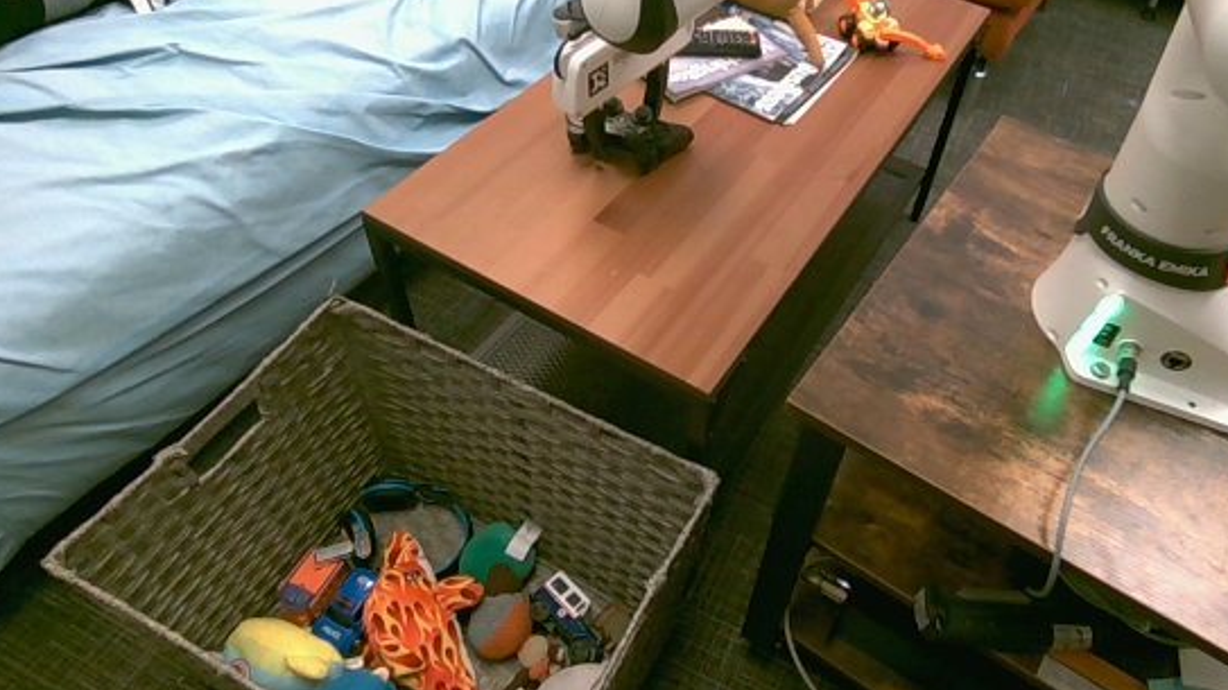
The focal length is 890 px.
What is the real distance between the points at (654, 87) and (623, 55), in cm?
10.0
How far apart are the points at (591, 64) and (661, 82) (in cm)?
15.1
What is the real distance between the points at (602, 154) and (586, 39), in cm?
16.4
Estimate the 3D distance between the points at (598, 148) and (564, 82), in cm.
13.1
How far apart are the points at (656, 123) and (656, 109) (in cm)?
2.1
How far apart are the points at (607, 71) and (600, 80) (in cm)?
1.2
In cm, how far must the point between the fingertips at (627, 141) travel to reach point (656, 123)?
4.4
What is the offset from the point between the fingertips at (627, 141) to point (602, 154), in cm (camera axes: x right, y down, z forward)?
-2.6, 2.1, -3.6
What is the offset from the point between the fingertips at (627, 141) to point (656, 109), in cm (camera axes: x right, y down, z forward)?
3.6, -3.8, -0.4
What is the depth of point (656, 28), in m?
0.766
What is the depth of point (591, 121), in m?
0.996
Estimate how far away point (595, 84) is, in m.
0.937
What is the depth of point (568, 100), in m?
0.927
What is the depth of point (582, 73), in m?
0.908
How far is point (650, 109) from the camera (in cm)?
108.0
